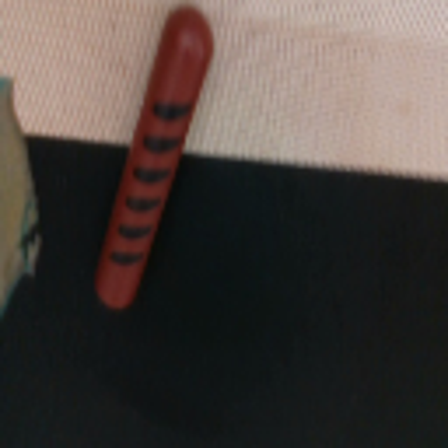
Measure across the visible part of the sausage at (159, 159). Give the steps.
True size ≈ 1.9 cm
Edge pixels: (130, 151), (177, 165)
Size in the image = √((177 - 130)² + (165 - 151)²) = 49 px
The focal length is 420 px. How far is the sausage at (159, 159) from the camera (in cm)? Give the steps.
Distance from the camera = focal length · true size / size in the image = 420 · 1.9 / 49 = 16.3 cm
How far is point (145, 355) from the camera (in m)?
0.235
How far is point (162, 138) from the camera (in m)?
0.169
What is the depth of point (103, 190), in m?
0.199
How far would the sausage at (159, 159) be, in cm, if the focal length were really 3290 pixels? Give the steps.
Distance from the camera = focal length · true size / size in the image = 3290 · 1.9 / 49 = 127.6 cm
